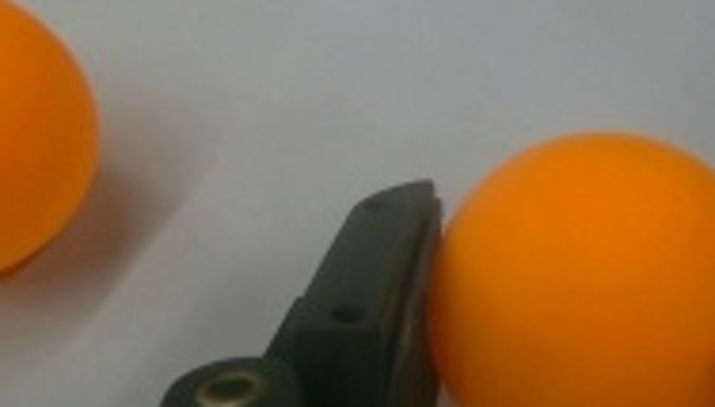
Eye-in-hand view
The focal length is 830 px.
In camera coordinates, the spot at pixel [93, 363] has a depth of 12.2 centimeters.
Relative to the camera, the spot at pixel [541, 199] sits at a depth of 7.1 centimeters.
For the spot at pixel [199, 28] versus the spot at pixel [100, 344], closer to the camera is the spot at pixel [100, 344].
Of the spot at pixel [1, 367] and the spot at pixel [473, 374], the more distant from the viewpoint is the spot at pixel [1, 367].
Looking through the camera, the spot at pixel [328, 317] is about 7.0 centimeters away.
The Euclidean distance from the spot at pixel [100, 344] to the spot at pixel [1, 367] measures 1.2 centimeters.
